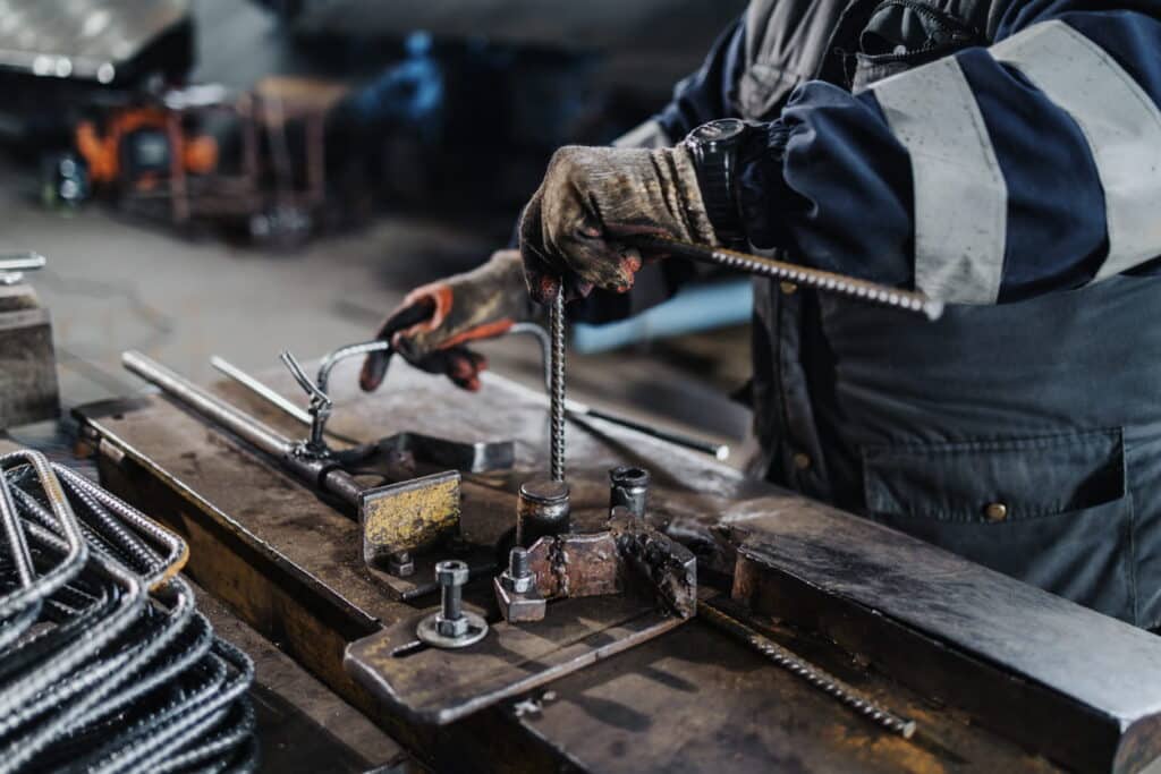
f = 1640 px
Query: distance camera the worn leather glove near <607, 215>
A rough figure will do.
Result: 1069 mm
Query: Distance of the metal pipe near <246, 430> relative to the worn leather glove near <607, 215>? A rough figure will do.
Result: 362 mm
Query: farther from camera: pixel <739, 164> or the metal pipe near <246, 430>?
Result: The metal pipe near <246, 430>
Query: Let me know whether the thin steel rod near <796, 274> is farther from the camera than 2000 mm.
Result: No
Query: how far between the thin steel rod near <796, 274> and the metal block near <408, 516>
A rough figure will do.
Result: 311 mm
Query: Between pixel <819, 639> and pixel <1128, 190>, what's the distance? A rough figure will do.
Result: 335 mm
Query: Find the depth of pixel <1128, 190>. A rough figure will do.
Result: 1006 mm
